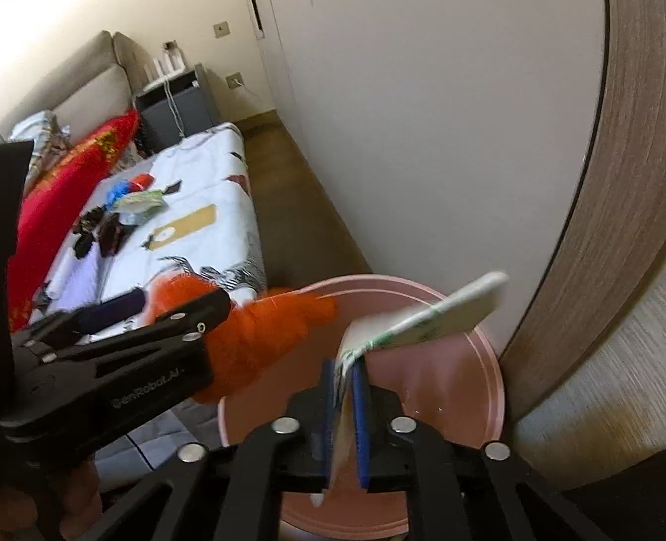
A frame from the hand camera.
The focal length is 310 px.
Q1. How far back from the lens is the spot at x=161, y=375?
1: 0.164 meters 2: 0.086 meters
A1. 2

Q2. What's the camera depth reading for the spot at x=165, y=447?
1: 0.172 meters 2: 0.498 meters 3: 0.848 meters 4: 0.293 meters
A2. 4

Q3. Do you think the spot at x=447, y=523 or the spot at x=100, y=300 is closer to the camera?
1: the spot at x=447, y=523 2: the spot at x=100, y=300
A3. 1

